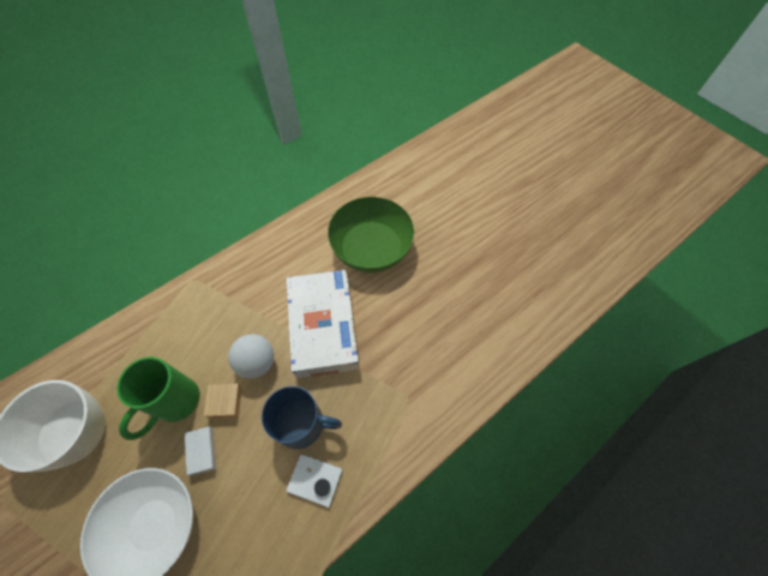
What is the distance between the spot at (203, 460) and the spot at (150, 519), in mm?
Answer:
93 millimeters
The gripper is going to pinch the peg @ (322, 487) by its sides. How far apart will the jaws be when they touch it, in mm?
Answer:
22 millimeters
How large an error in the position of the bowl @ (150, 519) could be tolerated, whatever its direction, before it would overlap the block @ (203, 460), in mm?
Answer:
12 millimeters
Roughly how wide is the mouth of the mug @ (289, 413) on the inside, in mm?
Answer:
69 millimeters
